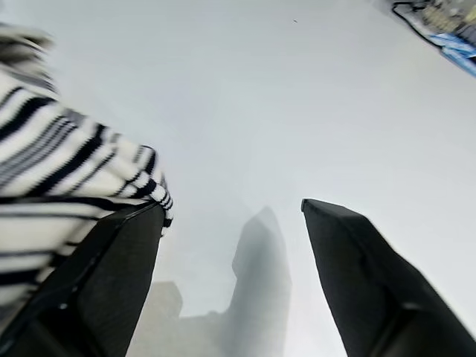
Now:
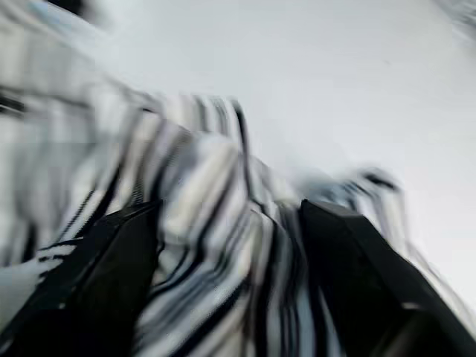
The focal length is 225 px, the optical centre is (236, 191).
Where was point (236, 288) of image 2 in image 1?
moved
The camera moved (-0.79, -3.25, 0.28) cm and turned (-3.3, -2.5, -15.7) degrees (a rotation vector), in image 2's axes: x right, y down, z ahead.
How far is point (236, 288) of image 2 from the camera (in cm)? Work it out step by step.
In image 1: it moved, so can't triangulate
Estimated depth ≈ 7.7 cm
